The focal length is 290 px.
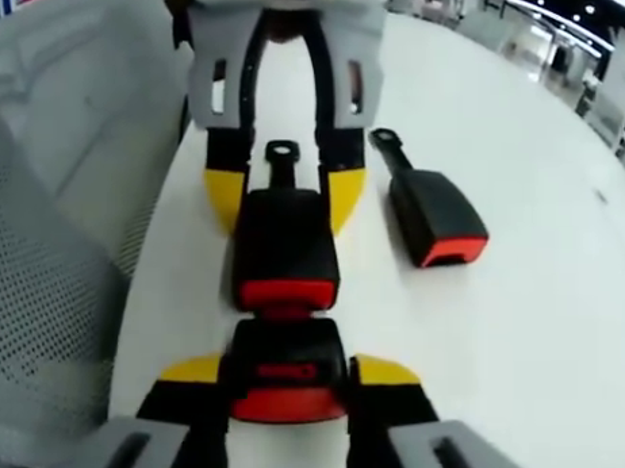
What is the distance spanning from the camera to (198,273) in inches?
6.17

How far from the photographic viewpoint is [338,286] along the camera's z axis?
0.13m

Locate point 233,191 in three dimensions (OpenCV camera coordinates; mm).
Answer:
(-42, -23, 149)

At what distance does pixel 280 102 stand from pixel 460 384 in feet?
1.02

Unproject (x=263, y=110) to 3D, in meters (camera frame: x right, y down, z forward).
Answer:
(-0.050, -0.133, 0.283)

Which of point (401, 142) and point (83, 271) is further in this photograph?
point (401, 142)

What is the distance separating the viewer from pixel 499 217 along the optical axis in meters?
0.22

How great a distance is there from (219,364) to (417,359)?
0.10 metres

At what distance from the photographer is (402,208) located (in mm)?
184

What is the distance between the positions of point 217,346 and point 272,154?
154mm

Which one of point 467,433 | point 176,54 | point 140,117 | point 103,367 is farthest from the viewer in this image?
point 176,54

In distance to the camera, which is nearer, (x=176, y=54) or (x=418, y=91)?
(x=176, y=54)

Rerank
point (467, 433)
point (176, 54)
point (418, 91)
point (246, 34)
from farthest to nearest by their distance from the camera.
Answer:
point (418, 91), point (176, 54), point (246, 34), point (467, 433)

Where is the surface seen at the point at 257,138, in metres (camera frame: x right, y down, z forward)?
(-0.048, -0.087, 0.247)

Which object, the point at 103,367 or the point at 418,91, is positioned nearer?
the point at 103,367

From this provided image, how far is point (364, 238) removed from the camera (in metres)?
0.19

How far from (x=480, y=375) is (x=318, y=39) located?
7.91 inches

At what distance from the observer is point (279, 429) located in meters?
0.11

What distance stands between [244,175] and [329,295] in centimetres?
7.5

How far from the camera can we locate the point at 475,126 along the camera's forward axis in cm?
32.8

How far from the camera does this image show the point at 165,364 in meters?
0.12

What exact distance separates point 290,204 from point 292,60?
0.37 metres

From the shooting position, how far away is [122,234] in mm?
180
